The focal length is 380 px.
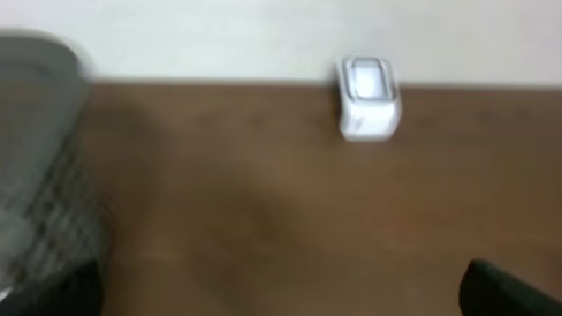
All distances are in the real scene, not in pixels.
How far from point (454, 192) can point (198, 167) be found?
41.0 centimetres

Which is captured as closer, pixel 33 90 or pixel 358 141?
pixel 33 90

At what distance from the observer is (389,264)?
0.52 metres

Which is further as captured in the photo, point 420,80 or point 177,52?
point 420,80

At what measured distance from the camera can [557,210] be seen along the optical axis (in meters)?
0.60

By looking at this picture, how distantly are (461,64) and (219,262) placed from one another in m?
0.59

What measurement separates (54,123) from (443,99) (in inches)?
26.87

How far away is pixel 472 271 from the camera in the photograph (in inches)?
3.55

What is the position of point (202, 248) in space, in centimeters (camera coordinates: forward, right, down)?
(50.5, -10.6, 12.1)

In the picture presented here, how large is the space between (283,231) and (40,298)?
469 mm

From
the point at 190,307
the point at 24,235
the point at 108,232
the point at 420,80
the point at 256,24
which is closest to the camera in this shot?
the point at 24,235

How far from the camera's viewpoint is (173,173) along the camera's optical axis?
57.5 centimetres

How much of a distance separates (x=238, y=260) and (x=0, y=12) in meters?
0.53

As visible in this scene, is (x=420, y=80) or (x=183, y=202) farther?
(x=420, y=80)

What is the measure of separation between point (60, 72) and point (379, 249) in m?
0.44

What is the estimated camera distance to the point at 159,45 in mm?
638

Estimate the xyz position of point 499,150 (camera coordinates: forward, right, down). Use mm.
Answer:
(667, 391, -14)

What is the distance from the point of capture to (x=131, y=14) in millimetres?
590

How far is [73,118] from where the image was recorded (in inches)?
10.94

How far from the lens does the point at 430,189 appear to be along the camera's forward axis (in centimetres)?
60.0

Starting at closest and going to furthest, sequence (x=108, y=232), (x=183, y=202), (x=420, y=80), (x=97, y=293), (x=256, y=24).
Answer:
(x=97, y=293) → (x=108, y=232) → (x=183, y=202) → (x=256, y=24) → (x=420, y=80)

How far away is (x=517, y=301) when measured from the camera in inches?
2.86

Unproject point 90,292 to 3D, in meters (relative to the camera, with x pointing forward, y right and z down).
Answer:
(0.092, -0.047, 0.033)
